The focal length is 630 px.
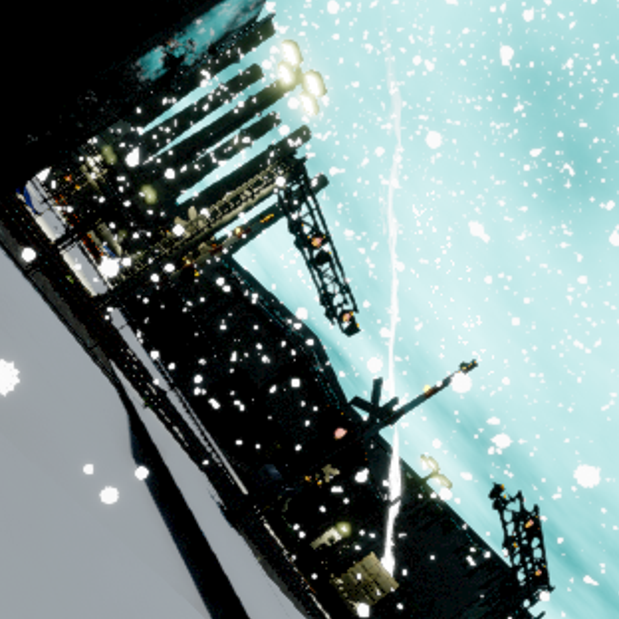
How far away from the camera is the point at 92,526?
4270 mm

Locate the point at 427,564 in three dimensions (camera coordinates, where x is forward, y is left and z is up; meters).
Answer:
(64.48, -11.49, -25.87)

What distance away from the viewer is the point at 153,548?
26.0 feet

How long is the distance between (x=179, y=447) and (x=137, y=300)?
110ft

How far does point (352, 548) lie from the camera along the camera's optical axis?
50.2 m

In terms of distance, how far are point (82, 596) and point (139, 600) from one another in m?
1.04

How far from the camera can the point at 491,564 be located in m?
62.8

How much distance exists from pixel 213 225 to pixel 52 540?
1960 centimetres

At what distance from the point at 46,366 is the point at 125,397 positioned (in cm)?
363

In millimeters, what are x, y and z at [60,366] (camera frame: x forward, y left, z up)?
(9169, 3807, -872)

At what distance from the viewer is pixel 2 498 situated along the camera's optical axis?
3094 mm

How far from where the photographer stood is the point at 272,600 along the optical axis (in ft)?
41.1

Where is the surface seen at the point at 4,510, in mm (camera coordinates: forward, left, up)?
(3021, 1577, -1044)

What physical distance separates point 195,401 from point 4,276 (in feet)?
131

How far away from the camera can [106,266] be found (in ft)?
17.4

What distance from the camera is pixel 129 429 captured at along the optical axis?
11.6 metres

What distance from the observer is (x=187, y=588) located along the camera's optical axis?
8.25m
